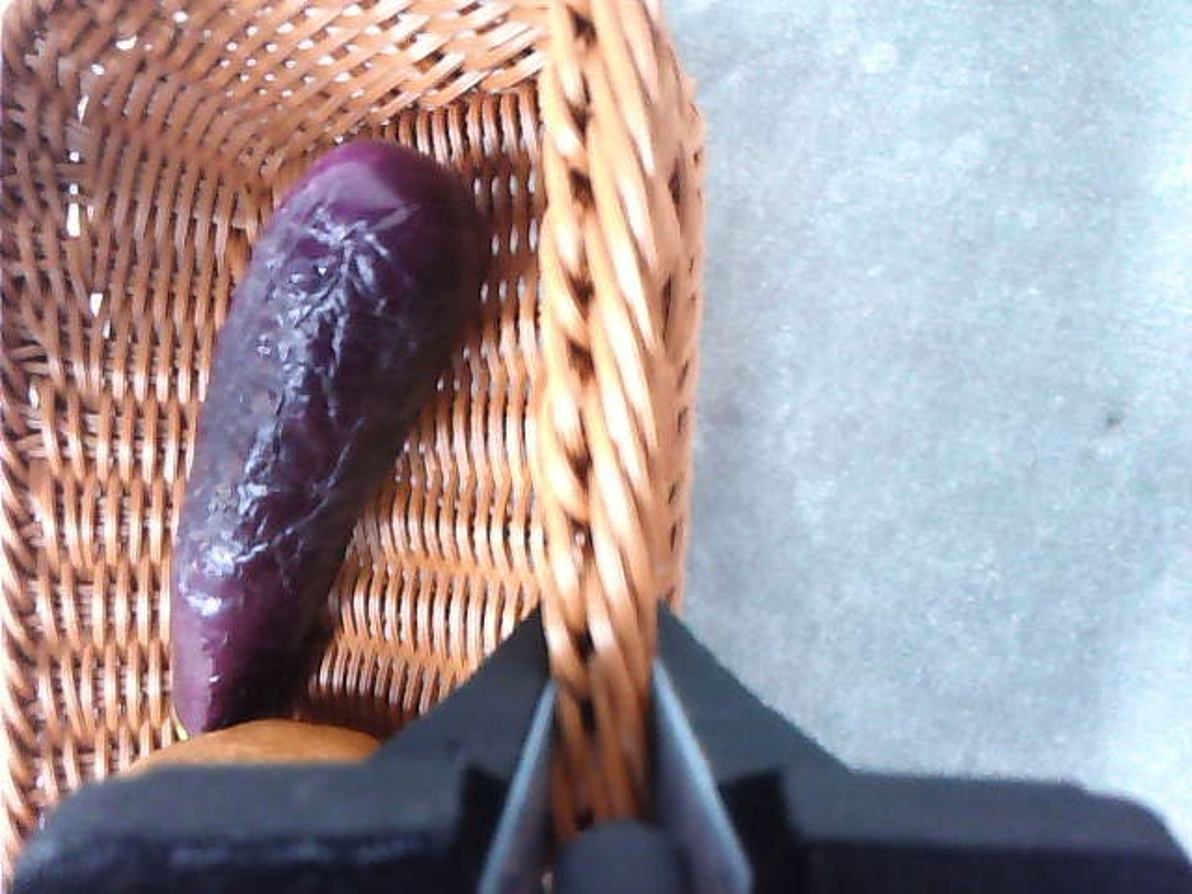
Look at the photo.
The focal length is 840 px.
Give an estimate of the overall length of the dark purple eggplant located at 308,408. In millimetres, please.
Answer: 148 millimetres.
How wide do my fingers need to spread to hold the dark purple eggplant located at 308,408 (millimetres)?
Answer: 44 millimetres.
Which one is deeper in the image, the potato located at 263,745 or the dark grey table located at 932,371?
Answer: The dark grey table.
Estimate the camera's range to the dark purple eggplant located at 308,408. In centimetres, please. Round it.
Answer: 18 centimetres.
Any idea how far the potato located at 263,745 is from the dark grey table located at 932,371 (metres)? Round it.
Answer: 0.19 metres.
